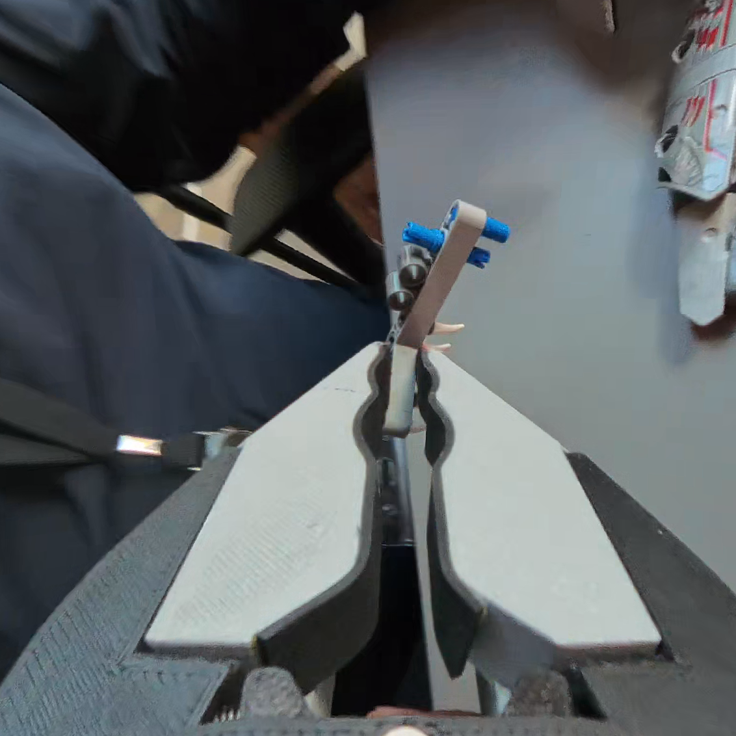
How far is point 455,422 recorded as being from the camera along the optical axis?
0.334 feet

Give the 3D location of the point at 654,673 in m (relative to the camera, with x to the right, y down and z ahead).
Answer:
(0.034, 0.036, 0.057)

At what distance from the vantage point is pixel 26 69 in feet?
1.07

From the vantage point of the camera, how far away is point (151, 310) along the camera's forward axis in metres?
0.28

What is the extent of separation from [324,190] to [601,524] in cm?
36.8

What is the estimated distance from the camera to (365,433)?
4.05 inches

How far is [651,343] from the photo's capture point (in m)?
0.15

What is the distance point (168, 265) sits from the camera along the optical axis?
0.30 metres

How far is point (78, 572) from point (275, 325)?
0.15 metres

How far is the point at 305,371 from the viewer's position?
0.931 ft

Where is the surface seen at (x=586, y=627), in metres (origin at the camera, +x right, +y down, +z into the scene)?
(0.028, 0.033, 0.062)

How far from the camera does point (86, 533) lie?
0.22 metres

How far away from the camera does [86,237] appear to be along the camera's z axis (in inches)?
10.95

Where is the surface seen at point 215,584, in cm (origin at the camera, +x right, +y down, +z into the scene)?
(-2.0, 3.0, 7.1)
